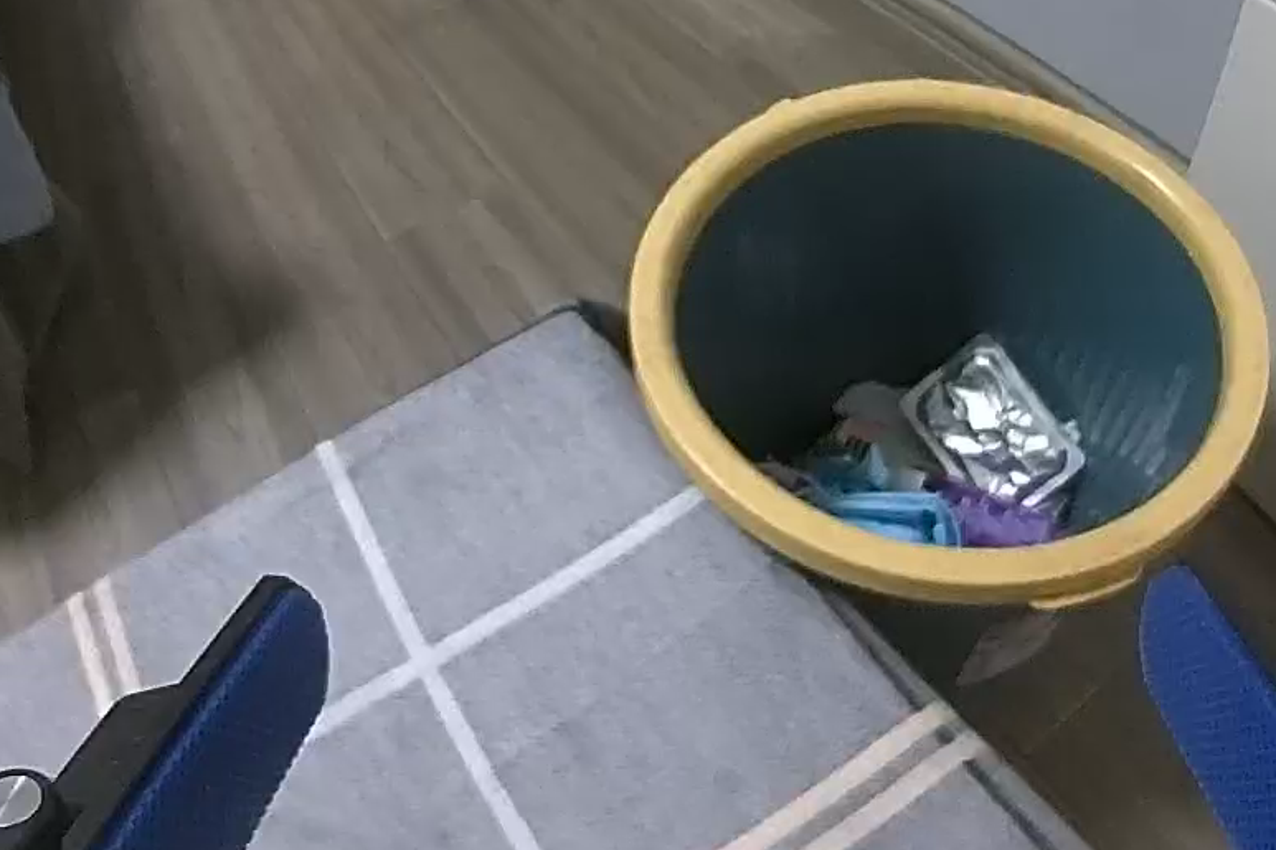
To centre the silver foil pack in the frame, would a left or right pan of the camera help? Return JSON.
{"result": "right"}
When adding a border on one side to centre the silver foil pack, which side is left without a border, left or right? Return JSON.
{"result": "left"}
